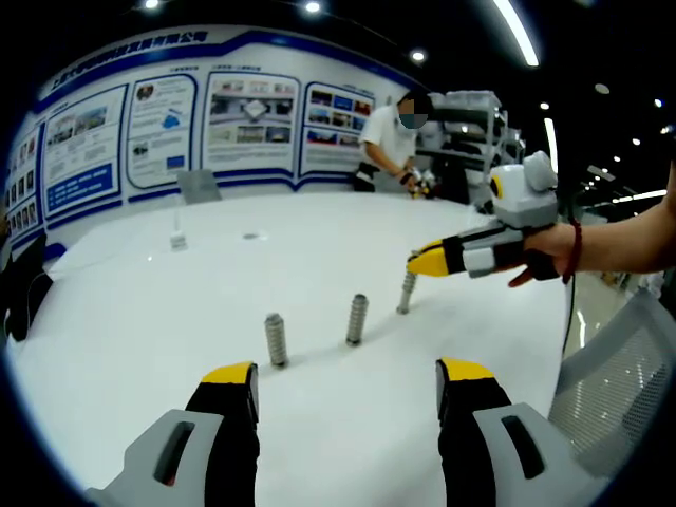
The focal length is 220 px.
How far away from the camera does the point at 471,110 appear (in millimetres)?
1711

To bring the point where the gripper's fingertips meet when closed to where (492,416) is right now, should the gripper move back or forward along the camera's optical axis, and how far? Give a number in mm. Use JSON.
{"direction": "back", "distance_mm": 65}

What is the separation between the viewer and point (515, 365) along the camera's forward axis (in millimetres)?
180

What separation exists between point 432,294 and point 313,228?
1.182 feet

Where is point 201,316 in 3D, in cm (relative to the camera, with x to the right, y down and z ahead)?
(-17.5, 7.1, 23.0)

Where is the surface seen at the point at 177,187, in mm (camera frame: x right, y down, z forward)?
(-1529, -659, 1585)

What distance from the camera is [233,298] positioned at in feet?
0.895

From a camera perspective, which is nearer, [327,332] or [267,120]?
[327,332]

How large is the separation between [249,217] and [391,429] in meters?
0.668

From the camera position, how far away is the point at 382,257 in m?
0.445

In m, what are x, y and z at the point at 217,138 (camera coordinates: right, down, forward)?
(-1.163, -1.106, 1.614)

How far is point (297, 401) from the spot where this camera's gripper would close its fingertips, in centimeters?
8.1

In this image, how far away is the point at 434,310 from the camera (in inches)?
11.31

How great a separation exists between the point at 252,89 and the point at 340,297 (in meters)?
2.272

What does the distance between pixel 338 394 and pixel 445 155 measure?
2695 millimetres

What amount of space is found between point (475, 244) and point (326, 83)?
8.658 ft

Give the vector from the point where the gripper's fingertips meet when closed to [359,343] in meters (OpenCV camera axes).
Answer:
(0.014, 0.031, 0.109)

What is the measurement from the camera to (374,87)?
2281mm

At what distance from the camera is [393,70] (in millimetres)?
2295

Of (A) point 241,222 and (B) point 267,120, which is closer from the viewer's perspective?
(A) point 241,222

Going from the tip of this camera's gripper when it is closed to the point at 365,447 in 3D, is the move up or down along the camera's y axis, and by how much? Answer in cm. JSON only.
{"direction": "down", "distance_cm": 7.9}

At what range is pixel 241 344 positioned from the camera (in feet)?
0.665

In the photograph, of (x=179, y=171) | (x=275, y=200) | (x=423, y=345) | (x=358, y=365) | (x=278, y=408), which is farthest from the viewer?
(x=179, y=171)

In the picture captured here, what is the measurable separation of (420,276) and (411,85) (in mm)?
3594

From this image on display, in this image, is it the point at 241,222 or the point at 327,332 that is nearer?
the point at 327,332

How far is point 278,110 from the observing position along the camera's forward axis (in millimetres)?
1823

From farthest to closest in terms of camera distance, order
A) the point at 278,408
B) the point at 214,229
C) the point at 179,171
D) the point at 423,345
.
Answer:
the point at 179,171
the point at 214,229
the point at 423,345
the point at 278,408
